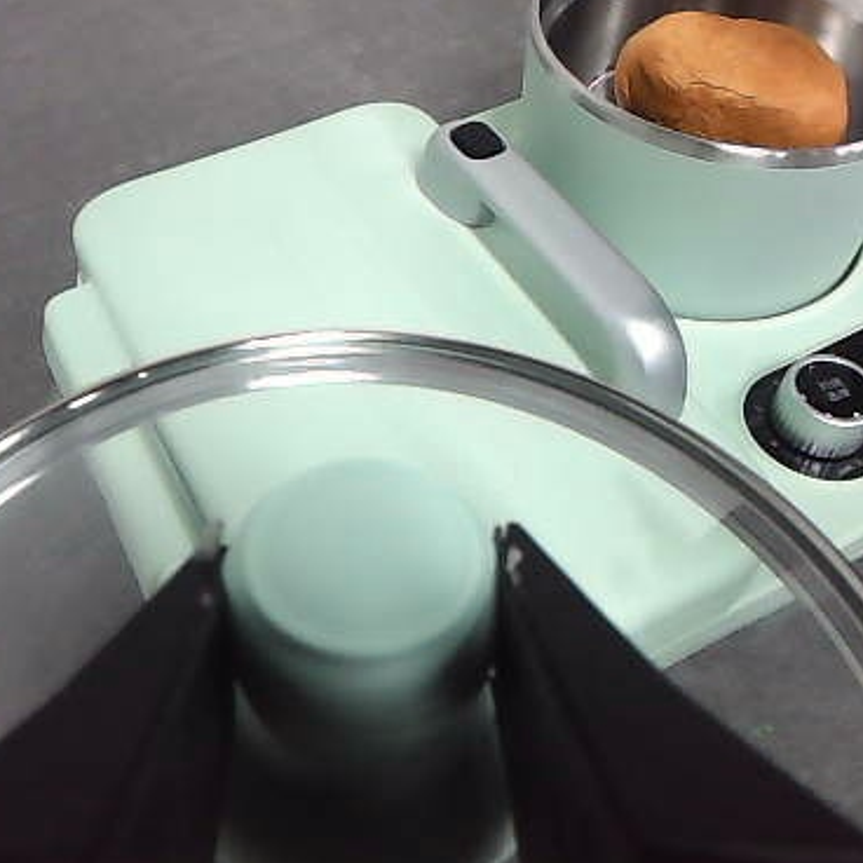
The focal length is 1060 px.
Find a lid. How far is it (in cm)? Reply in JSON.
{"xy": [41, 662], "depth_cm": 16.8}
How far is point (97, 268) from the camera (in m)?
0.409
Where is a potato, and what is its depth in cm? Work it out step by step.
Location: (730, 80)
Opposite edges: (618, 62), (850, 98)
Apparent size = √((850 − 618)² + (98 − 62)²) = 235 px
Real size ≈ 8.8 cm
Depth = focal length × real size / apparent size = 1060 × 8.8 / 235 = 39.7 cm
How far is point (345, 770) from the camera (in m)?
0.111
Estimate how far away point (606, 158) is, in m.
0.393
